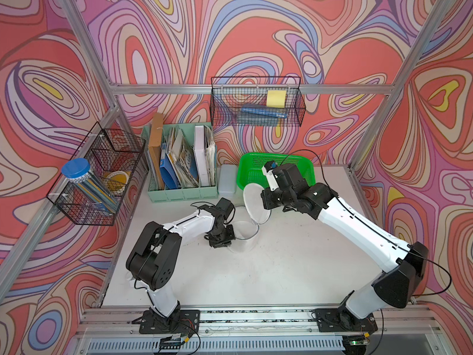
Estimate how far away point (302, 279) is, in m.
0.85
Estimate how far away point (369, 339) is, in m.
0.71
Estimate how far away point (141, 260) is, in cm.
48.7
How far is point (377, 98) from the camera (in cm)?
95.7
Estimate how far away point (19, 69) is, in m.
0.55
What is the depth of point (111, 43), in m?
0.80
